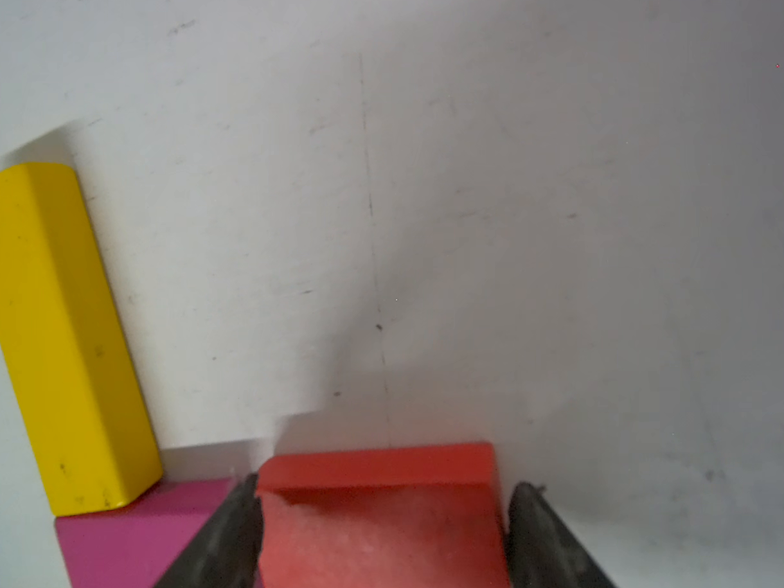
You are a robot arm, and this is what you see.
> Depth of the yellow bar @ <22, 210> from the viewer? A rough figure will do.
approx. 11cm
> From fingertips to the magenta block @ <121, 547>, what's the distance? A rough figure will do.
approx. 8cm
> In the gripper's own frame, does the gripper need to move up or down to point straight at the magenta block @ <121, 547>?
down
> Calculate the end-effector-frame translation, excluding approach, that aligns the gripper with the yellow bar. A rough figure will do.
10cm left; 5cm up
